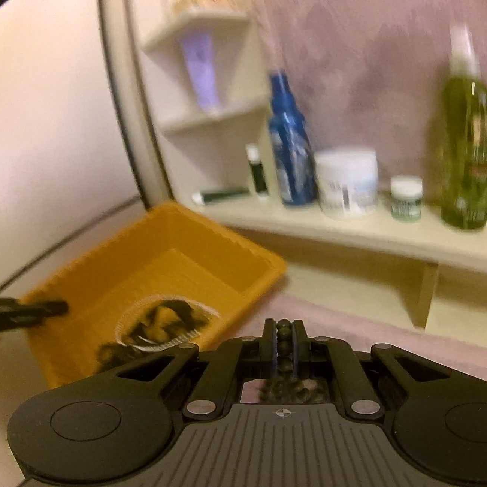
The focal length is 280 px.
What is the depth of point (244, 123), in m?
0.35
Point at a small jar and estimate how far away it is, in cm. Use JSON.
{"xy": [406, 197], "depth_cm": 23.3}
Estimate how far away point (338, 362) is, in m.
0.08
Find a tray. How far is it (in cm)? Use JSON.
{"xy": [194, 240], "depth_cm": 36.4}
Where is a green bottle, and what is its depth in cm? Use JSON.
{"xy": [467, 150], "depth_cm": 17.3}
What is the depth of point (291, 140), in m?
0.27
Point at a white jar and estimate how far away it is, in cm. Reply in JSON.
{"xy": [347, 180], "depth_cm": 24.5}
